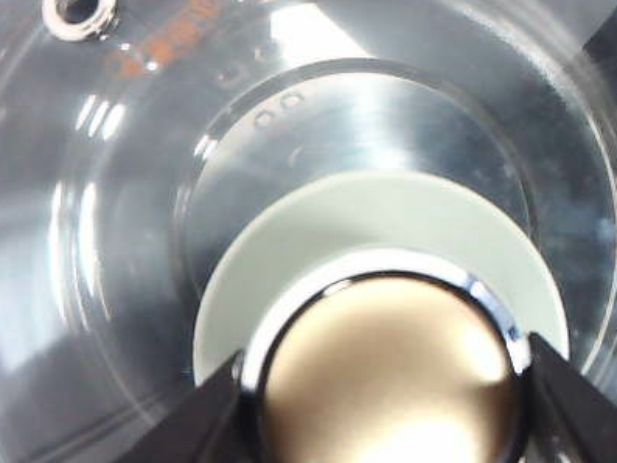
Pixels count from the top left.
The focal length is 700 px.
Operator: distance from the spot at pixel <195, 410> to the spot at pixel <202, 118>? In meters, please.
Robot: My estimate is 0.167 m.
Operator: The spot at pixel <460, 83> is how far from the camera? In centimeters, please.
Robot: It's 25.6 cm away.
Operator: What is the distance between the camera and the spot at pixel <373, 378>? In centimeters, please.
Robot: Close to 10.7 cm.
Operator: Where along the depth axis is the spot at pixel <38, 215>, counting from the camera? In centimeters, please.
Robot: Its depth is about 21.5 cm.
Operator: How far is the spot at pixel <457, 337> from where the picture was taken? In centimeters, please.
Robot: 10.5 cm from the camera.
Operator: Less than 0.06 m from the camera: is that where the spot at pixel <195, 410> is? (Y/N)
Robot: N
